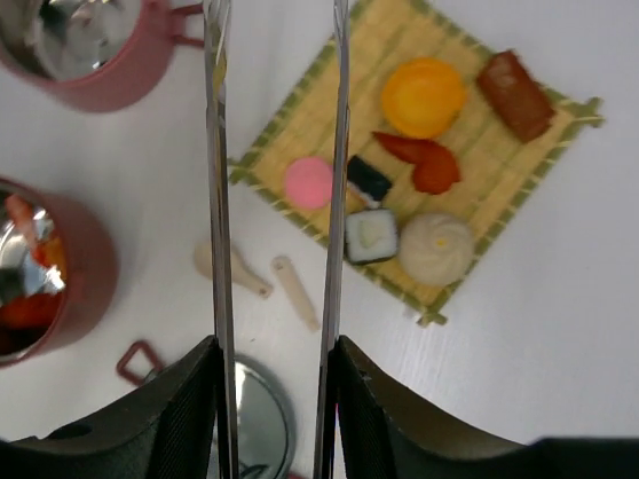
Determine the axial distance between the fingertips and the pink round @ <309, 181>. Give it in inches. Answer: Around 8.9 inches to go.
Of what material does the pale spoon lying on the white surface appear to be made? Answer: The spoon appears to be made of wood.
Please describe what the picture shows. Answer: The picture shows a gripper above a white surface on which toy-like food items rest on a square mat, with reddish pots, a lid and small wooden utensils nearby.
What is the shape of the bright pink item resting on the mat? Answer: The bright pink item is round.
